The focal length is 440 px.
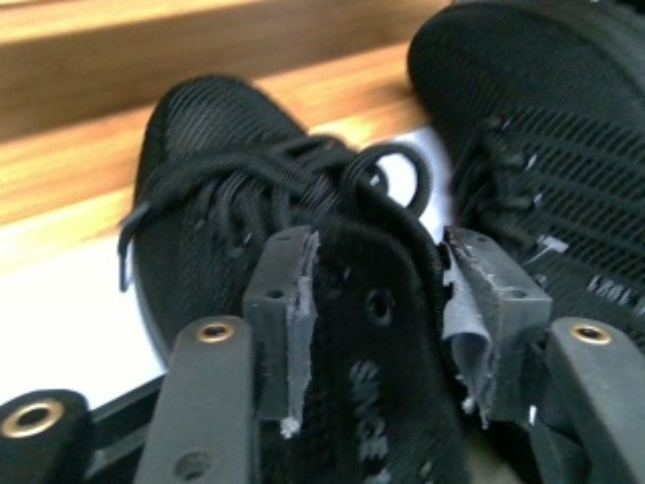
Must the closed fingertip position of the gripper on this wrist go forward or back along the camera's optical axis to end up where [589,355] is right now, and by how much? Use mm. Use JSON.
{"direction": "back", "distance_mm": 50}

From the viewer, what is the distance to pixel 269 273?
0.09 meters

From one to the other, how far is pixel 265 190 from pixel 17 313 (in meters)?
0.12

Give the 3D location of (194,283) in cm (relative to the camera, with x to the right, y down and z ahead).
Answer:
(-4.3, 1.4, 15.0)

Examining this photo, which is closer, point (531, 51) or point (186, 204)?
point (186, 204)

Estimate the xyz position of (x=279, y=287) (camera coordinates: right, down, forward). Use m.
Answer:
(-0.008, 0.008, 0.080)

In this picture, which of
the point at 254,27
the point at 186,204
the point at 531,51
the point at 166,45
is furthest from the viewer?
the point at 254,27

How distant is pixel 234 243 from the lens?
14.3cm

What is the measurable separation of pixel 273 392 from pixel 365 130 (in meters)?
0.21

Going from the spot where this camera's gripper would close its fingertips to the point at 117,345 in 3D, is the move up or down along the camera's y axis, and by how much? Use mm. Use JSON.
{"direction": "down", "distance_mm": 36}

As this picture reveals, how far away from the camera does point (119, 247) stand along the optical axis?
0.609 ft

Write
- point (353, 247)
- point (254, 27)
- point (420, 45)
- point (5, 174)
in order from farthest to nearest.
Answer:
point (254, 27)
point (420, 45)
point (5, 174)
point (353, 247)

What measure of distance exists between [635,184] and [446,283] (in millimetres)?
120

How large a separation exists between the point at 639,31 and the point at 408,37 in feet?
0.61

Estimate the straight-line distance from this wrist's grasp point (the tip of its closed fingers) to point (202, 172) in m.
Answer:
0.08

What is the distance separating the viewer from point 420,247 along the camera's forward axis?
10.6cm

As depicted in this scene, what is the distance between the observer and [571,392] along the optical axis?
0.194 feet

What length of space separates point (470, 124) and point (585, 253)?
82mm

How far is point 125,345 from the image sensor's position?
18.2cm

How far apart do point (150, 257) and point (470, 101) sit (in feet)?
0.54

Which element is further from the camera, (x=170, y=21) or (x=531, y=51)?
(x=170, y=21)

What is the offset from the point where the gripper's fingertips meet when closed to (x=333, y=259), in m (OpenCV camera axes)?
(-0.012, -0.002, 0.009)

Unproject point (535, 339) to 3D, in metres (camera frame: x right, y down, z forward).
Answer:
(0.037, 0.017, 0.075)

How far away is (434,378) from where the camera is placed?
0.09 metres

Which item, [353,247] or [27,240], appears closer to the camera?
[353,247]

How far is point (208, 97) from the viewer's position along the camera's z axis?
185 millimetres

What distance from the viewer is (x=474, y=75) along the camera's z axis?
0.692 feet
